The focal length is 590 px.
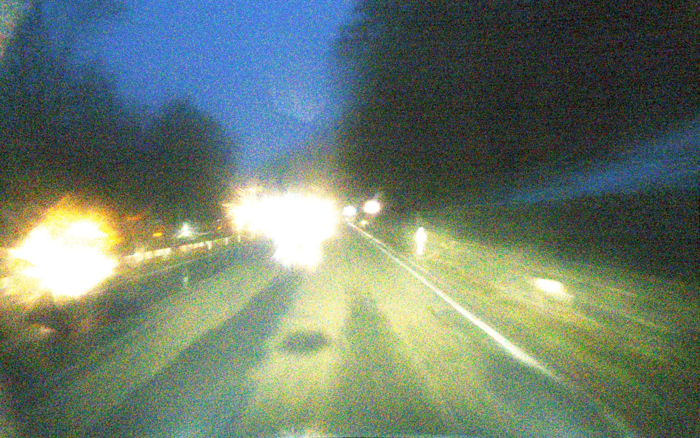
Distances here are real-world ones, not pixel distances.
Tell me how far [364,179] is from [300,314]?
51.7 m

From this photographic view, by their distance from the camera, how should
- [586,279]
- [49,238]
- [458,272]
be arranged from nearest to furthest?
[586,279], [458,272], [49,238]

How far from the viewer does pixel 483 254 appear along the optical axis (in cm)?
1343

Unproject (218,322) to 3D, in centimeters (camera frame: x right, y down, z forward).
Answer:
(-200, 148, 858)

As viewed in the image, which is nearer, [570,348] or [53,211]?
[570,348]

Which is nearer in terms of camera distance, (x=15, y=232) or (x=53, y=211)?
(x=15, y=232)

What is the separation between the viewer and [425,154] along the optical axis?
37.6 metres

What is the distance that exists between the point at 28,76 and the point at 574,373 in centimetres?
1693

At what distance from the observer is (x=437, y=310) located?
9.60 metres

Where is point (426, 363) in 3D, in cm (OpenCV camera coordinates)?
(74, 148, 617)

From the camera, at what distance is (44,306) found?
1029 cm

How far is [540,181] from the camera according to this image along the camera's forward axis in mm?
13343

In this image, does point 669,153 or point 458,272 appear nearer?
point 669,153

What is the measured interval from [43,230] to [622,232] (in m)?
44.0

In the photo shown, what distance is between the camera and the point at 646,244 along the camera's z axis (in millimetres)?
6592

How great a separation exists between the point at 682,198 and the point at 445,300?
5.27 m

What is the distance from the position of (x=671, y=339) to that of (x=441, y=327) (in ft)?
10.0

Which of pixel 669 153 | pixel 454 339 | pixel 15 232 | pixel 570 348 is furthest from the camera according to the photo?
pixel 15 232

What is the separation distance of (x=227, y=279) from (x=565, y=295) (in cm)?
780

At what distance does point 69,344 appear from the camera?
272 inches

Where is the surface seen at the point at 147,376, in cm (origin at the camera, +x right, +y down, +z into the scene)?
(-204, 150, 577)

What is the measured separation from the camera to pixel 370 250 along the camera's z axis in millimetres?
60292

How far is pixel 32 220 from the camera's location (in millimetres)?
38755
